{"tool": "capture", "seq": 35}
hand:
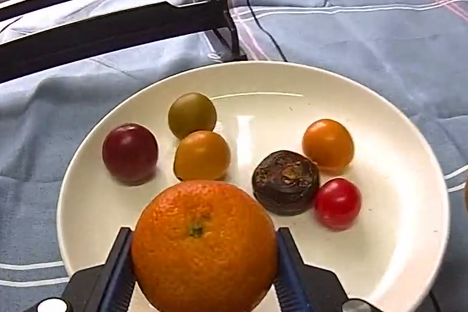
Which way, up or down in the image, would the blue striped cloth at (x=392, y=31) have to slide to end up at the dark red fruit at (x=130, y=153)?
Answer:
down
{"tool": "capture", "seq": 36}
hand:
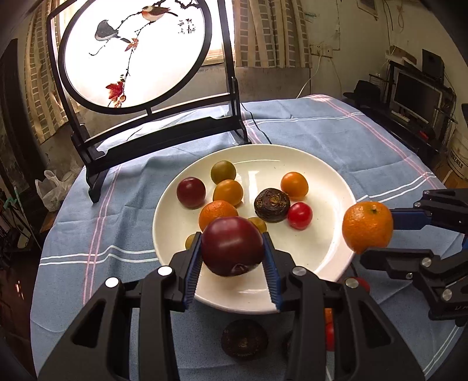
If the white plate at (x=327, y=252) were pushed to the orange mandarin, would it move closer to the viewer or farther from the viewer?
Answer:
closer
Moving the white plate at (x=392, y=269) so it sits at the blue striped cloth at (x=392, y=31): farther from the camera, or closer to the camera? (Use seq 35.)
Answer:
farther
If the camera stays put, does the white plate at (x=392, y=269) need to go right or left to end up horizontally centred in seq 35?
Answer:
left
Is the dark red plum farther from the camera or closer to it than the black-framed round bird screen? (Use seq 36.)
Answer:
closer
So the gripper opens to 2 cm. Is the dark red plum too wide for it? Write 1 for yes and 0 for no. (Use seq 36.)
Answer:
1
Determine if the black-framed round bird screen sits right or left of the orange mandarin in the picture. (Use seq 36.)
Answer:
left
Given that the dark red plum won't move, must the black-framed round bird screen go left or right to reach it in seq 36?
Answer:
right
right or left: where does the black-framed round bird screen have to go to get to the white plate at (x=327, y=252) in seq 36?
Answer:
right
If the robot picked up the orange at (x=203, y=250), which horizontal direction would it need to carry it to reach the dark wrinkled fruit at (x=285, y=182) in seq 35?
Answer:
right
